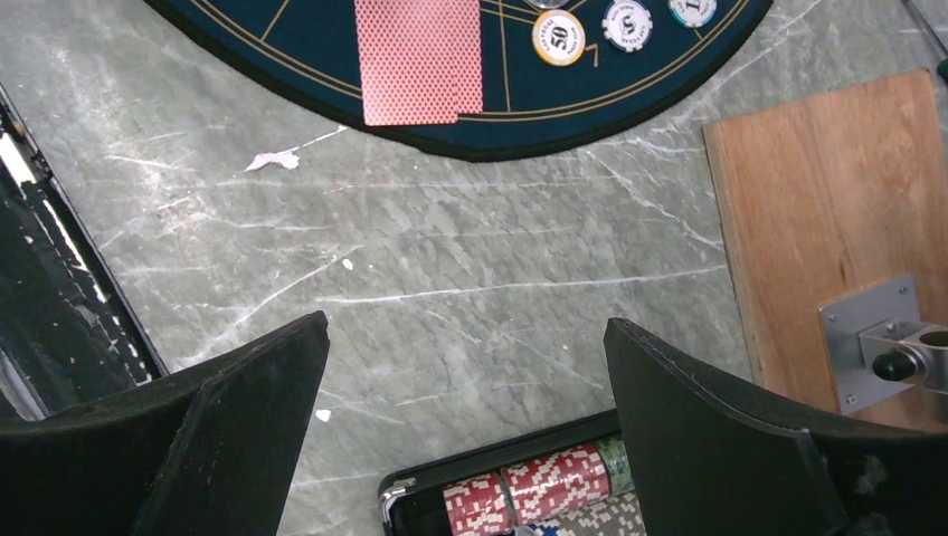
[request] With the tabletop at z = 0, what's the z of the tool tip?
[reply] About 200 mm
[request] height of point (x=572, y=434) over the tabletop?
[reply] About 22 mm
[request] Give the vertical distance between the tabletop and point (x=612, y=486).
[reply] About 45 mm
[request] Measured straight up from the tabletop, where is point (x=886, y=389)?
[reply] About 15 mm
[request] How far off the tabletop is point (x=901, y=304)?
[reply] About 16 mm
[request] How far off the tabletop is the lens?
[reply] About 346 mm
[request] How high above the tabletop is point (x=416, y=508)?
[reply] About 34 mm
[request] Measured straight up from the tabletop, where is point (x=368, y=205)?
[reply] About 0 mm
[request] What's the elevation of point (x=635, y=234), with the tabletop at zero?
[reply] About 0 mm
